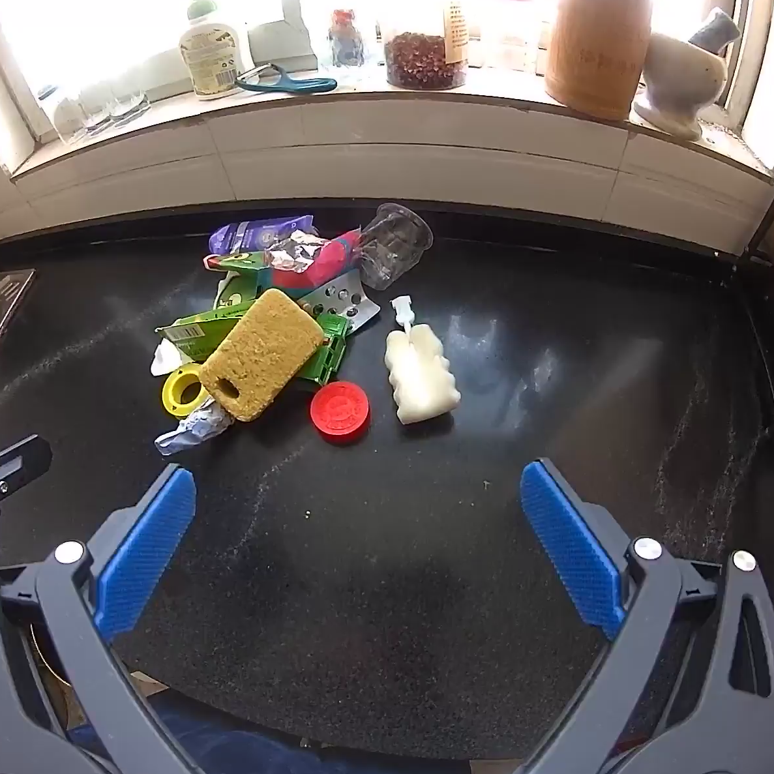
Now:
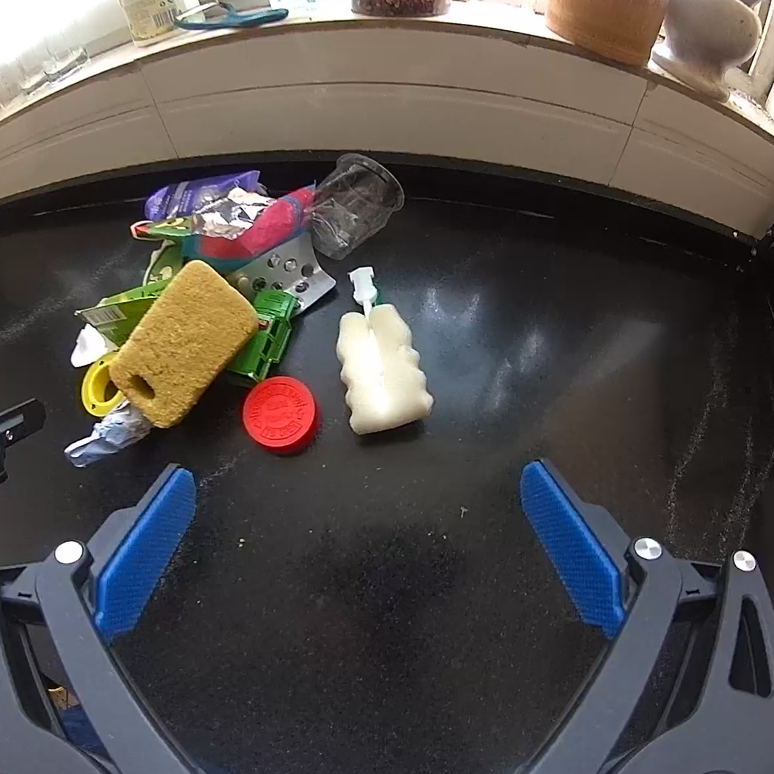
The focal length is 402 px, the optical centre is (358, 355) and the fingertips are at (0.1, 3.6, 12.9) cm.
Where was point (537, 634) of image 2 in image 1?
[545, 621]
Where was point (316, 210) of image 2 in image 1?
[363, 250]
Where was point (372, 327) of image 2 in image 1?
[411, 342]
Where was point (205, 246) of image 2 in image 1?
[276, 277]
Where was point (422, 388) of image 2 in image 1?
[452, 386]
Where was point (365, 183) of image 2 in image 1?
[402, 228]
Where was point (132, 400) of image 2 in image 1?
[218, 399]
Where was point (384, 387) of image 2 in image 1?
[423, 387]
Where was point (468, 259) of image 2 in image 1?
[487, 288]
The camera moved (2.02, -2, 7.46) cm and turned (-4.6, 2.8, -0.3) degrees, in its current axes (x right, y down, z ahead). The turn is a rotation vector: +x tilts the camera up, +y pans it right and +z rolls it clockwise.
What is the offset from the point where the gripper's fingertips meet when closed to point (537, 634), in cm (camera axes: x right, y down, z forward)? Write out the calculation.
Same point in image 1: (545, 621)
Lens distortion: too large to triangulate
Estimated depth ≈ 19.2 cm
Right of the camera ≈ 11.4 cm
Down from the camera ≈ 17.8 cm
From the fingertips = (right, down, depth) - fingertips = (11.4, 17.8, 19.2) - (0.1, 3.6, 12.9) = (11.3, 14.2, 6.3) cm
If I closed now, would that point be between the fingertips? no
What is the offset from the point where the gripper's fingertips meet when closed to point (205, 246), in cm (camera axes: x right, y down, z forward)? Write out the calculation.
Same point in image 1: (276, 277)
Lens distortion: too large to triangulate
Estimated depth ≈ 26.7 cm
Right of the camera ≈ -11.0 cm
Down from the camera ≈ -7.9 cm
From the fingertips = (right, down, depth) - fingertips = (-11.0, -7.9, 26.7) - (0.1, 3.6, 12.9) = (-11.1, -11.5, 13.8) cm
If I closed now, would that point be between the fingertips? no
